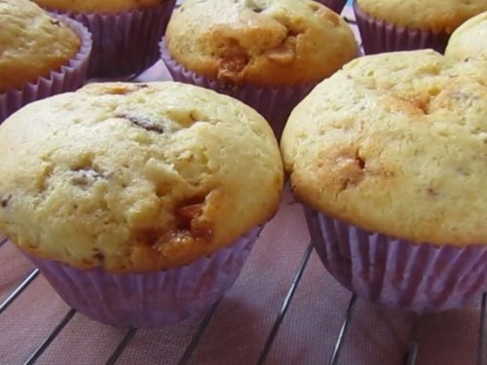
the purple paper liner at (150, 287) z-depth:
318 mm
